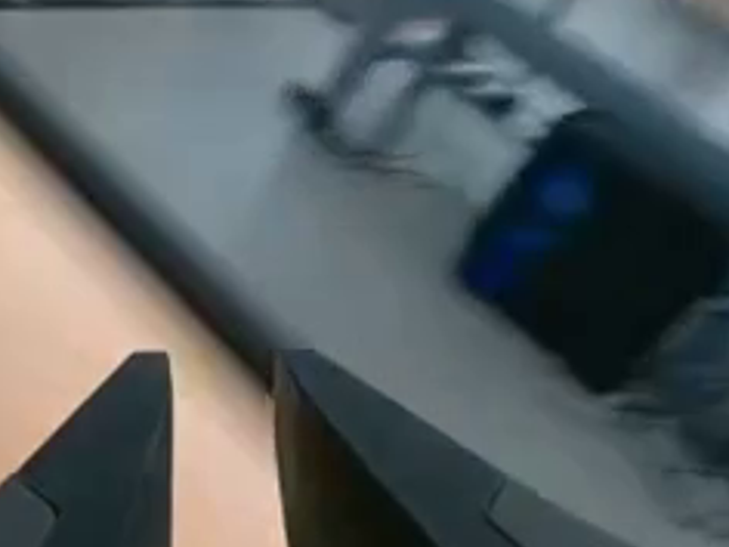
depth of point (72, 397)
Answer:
34.7 centimetres
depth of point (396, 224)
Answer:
249.3 centimetres
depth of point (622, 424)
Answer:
230.5 centimetres
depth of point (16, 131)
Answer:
45.0 centimetres
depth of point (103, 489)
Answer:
6.9 centimetres
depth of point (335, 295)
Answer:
211.5 centimetres
